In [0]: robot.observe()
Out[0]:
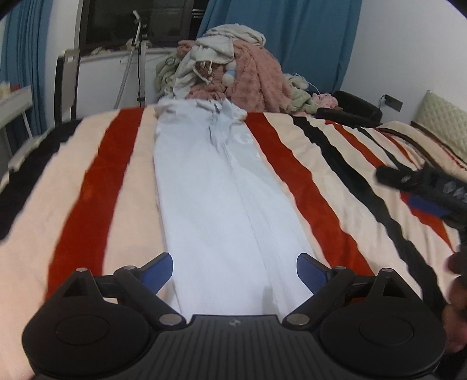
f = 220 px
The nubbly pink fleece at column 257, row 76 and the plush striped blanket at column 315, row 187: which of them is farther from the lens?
The nubbly pink fleece
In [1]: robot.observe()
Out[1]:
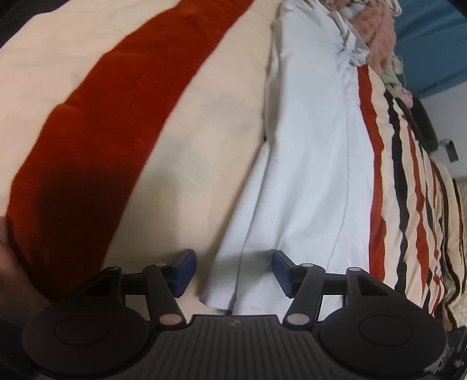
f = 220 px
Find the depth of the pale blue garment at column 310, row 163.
Approximately 213 millimetres
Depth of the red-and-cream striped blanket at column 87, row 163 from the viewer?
Approximately 126 millimetres
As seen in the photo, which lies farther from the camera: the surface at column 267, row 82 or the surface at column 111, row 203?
The surface at column 267, row 82
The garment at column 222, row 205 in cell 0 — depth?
Approximately 351 millimetres
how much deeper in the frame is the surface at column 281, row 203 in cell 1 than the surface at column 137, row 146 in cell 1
Approximately 38 millimetres
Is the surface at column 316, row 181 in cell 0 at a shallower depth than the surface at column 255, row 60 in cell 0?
Yes
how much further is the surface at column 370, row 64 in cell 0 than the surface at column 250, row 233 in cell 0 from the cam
Approximately 1059 millimetres
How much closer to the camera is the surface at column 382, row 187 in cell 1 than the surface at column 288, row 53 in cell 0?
1086 millimetres
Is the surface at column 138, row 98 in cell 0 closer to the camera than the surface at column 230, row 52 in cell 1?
No
